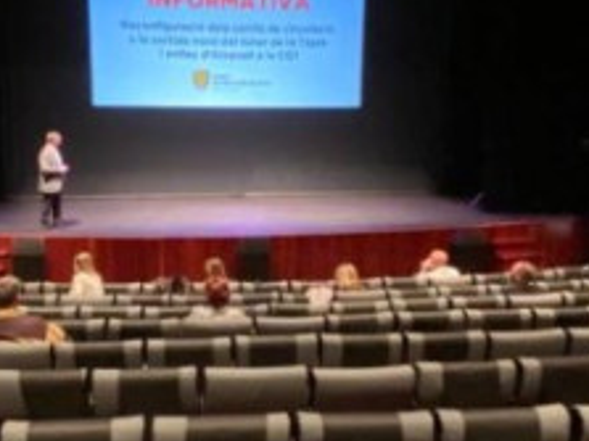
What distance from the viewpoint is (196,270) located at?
9492 mm

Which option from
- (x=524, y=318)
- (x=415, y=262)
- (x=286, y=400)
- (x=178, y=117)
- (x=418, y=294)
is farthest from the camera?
(x=178, y=117)

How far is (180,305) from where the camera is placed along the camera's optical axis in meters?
5.84

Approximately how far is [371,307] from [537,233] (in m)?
6.22

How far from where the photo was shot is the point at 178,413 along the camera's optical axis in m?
3.21

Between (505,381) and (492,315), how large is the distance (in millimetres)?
1710

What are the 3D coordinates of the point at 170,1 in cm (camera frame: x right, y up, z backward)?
(-160, 279, -1117)

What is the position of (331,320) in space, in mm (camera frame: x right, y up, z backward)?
(198, -561, -4984)

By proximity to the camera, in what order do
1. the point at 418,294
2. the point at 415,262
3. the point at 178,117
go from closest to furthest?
the point at 418,294
the point at 415,262
the point at 178,117

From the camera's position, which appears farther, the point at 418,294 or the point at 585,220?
the point at 585,220

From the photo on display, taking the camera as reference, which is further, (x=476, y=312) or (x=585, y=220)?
(x=585, y=220)

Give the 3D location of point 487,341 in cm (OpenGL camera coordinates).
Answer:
(91, -58, -427)

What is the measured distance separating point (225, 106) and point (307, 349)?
7.80m

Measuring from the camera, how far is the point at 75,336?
4639 millimetres

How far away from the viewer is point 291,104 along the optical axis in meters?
11.6

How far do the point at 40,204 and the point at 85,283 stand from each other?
5.46 m

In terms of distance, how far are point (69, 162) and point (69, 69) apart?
126cm

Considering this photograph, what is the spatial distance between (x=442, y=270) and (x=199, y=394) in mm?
4580

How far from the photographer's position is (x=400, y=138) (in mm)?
13121

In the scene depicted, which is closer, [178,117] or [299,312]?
[299,312]

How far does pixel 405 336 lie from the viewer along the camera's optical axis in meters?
4.21

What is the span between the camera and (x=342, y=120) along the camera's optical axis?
1289 centimetres

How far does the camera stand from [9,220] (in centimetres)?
1049
